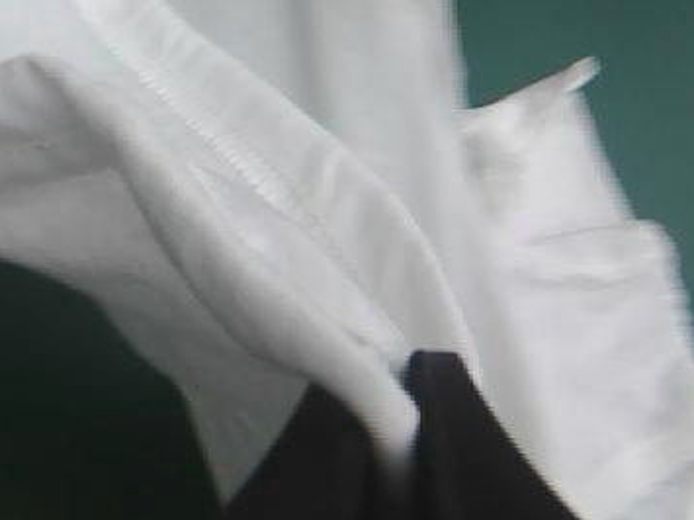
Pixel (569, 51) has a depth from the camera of 622 mm.
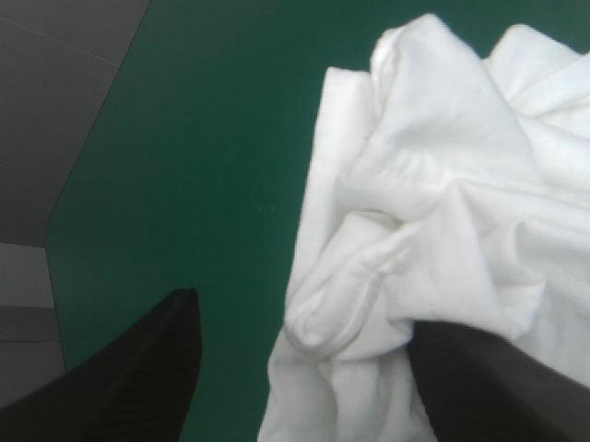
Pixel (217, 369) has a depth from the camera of 299 mm.
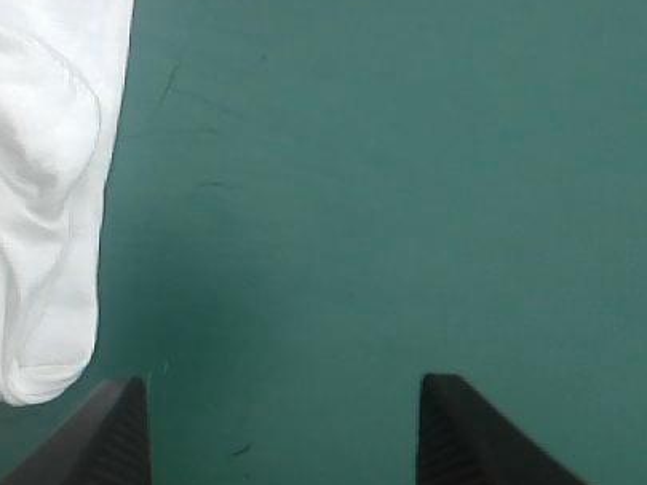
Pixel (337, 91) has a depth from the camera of 321 mm.
